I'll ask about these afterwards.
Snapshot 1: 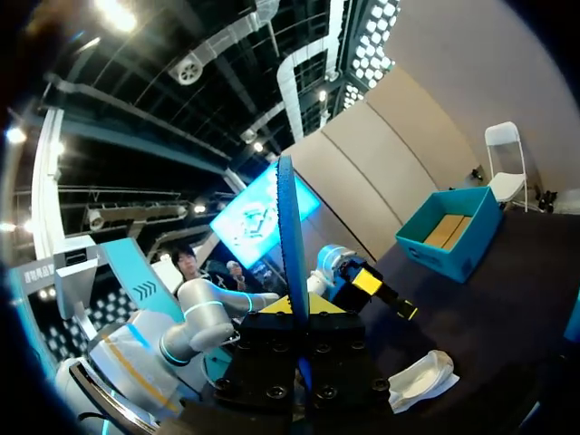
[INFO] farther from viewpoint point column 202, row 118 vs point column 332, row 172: Point column 202, row 118
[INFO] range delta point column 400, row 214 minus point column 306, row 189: 0.30 meters
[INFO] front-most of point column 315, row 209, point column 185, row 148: Point column 315, row 209
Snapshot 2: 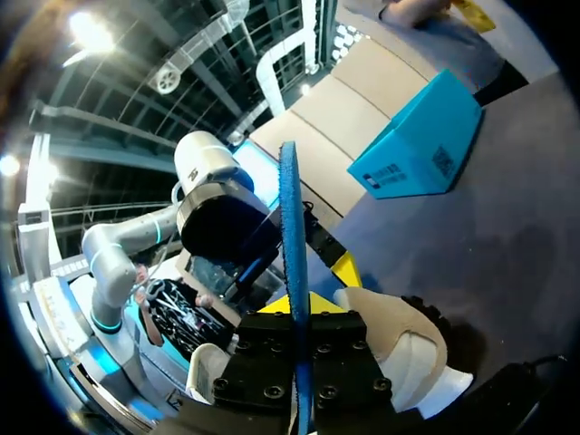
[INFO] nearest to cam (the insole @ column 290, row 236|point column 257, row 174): The insole @ column 290, row 236
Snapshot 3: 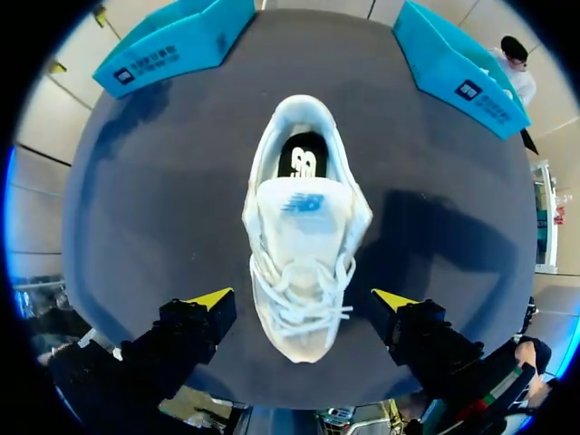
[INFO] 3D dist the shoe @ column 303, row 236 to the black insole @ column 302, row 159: 0.10 meters
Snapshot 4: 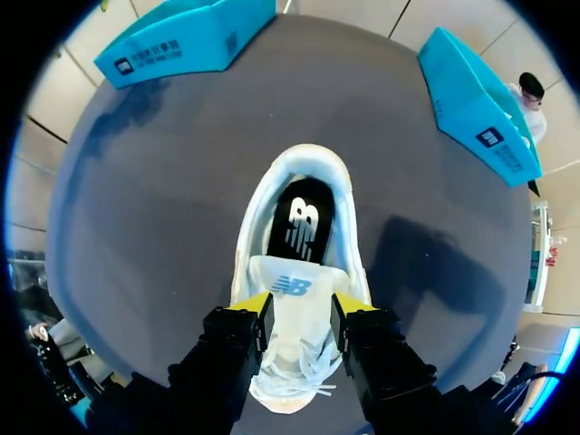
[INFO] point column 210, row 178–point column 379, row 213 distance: 0.22 meters
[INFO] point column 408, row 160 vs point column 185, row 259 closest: Point column 185, row 259
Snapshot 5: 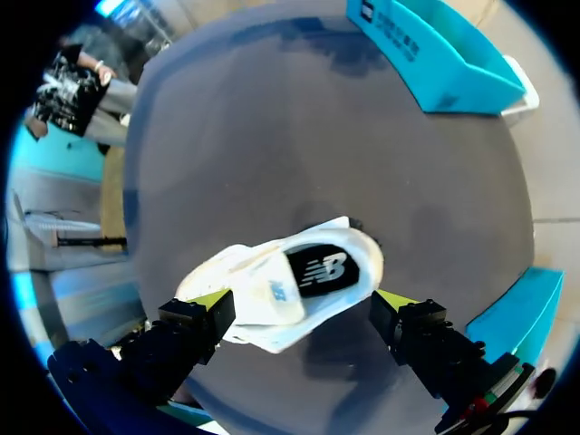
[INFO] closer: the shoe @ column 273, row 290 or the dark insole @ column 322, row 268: The shoe
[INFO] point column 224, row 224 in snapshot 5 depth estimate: 0.27 meters
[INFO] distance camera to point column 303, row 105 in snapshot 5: 0.26 meters
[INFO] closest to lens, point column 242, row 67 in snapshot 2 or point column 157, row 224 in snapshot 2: Point column 157, row 224 in snapshot 2
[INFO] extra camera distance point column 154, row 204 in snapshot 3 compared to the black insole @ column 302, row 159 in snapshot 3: 0.03 meters
